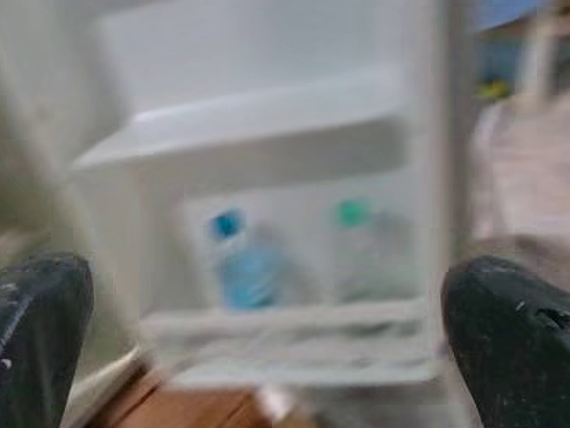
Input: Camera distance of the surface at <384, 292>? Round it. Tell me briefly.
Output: I'd estimate 24 inches.
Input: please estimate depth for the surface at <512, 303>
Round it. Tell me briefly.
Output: About 3 inches.
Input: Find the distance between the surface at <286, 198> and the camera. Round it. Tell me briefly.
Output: Approximately 22 inches.
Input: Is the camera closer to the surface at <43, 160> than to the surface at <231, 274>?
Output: yes
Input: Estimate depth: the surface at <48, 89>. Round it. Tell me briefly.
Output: The surface at <48, 89> sits about 19 inches away.
